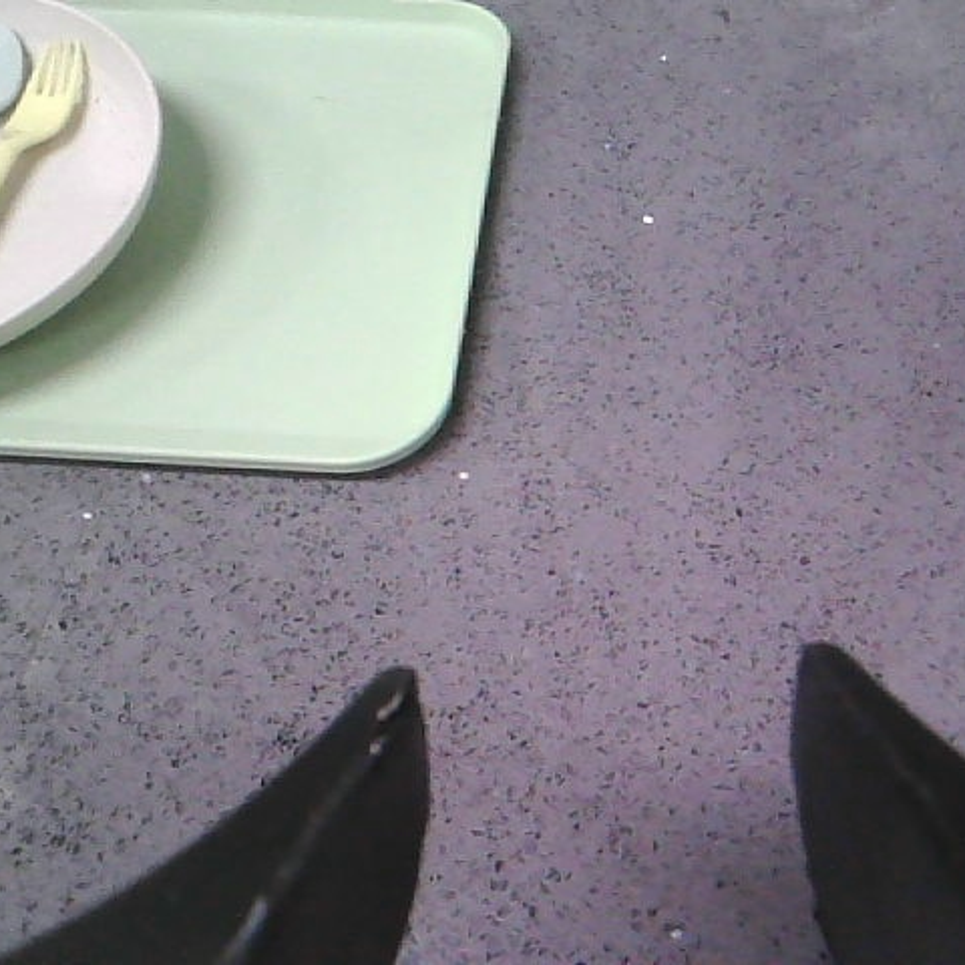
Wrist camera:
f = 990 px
Distance the end effector must still advance to draw even with the plate at pixel column 75, row 196? Spell it out.
Answer:
Thirty-two centimetres.
How big is the sideways gap from the hand to the plate at pixel column 75, row 196, and which way? Spell it out.
Answer:
Left by twenty-two centimetres.
